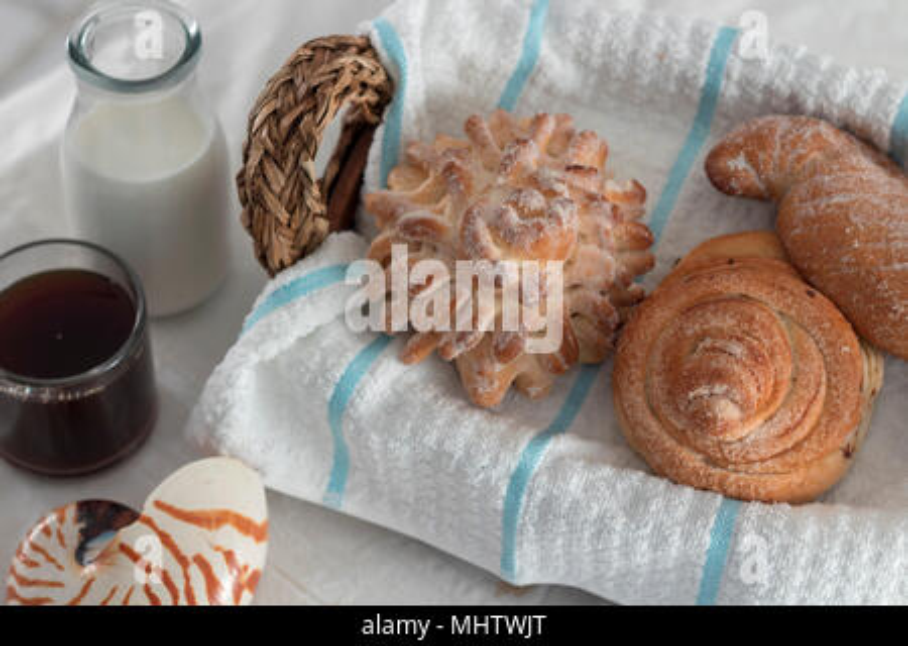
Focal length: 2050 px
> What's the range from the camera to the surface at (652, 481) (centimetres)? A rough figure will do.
It's 78 cm away.
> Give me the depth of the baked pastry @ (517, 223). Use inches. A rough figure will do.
31 in, roughly.
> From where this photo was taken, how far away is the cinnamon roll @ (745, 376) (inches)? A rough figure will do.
Approximately 30 in.
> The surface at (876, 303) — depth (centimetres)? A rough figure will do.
It's about 79 cm away.
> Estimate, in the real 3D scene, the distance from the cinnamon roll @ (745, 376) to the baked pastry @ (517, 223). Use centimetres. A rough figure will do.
My estimate is 11 cm.
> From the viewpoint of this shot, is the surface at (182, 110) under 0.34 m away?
No
